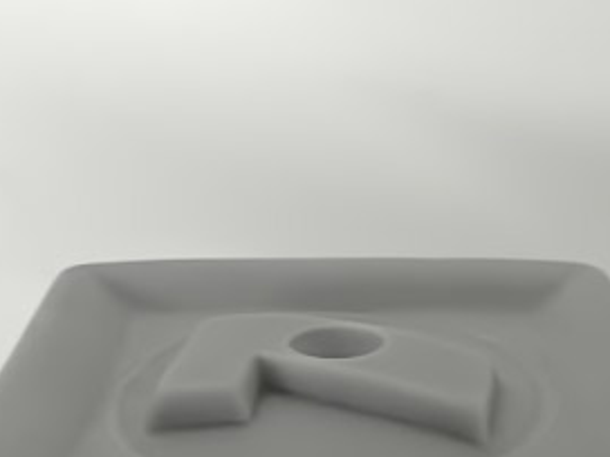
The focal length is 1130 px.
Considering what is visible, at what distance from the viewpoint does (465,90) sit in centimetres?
21.1

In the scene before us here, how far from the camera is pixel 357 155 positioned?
215 mm

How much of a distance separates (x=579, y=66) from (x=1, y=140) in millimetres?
109

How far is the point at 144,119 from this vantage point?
0.709 feet

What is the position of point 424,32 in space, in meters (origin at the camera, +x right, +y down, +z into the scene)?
(0.022, -0.036, 0.209)

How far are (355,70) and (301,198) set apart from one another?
0.027 m

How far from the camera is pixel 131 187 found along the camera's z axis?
0.720 feet

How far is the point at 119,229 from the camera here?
8.74 inches

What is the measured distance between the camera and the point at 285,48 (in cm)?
21.1

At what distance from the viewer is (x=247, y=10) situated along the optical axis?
210 millimetres

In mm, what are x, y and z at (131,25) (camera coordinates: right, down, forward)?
(-32, -37, 212)

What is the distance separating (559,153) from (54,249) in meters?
0.099

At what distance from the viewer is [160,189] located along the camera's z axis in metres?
0.219

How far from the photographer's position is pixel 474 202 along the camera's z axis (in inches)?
8.52

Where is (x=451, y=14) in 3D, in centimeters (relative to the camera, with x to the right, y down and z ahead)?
(2.7, -3.9, 20.8)

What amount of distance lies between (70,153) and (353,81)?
2.18 inches
